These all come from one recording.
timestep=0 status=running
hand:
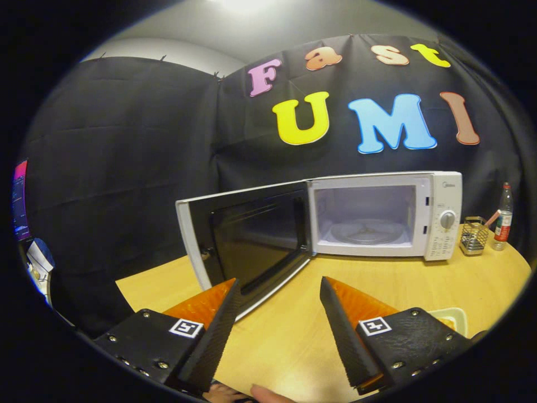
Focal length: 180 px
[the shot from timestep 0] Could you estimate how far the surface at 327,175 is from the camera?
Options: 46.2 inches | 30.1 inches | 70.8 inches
30.1 inches
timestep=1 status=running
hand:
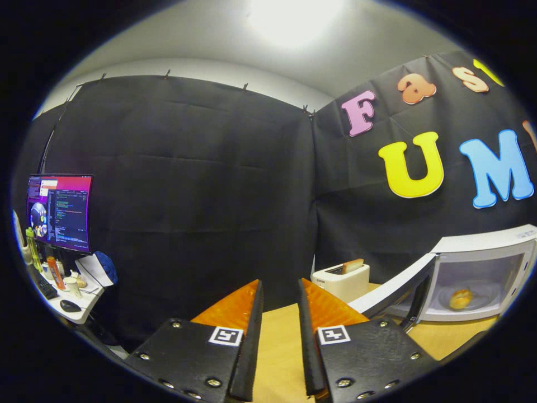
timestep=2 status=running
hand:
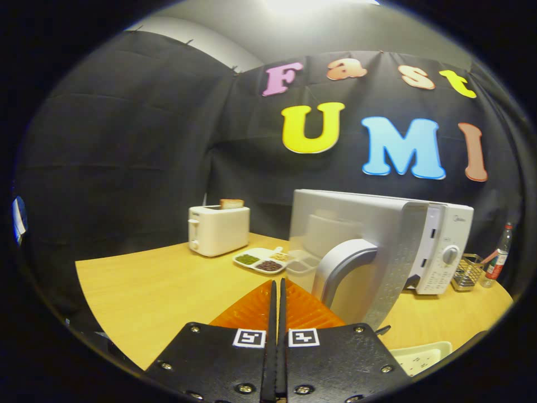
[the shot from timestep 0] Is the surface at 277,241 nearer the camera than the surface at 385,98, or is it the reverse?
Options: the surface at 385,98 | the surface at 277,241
the surface at 277,241
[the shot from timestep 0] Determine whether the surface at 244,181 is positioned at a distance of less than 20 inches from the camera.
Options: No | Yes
No
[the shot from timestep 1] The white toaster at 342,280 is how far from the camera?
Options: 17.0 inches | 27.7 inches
17.0 inches
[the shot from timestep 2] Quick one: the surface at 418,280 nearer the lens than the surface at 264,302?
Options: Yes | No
No
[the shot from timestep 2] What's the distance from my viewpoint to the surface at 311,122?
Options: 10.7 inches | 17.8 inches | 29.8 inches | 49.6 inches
29.8 inches
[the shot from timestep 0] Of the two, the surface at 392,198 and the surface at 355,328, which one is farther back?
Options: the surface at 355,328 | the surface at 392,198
the surface at 392,198
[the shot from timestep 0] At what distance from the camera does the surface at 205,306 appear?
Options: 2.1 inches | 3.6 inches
3.6 inches
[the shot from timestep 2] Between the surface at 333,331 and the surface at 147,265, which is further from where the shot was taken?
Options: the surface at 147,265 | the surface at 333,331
the surface at 147,265
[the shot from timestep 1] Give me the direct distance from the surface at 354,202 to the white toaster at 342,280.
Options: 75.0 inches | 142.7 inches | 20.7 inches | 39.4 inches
20.7 inches
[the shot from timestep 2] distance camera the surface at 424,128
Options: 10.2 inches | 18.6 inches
18.6 inches
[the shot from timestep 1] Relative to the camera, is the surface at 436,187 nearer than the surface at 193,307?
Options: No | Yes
Yes
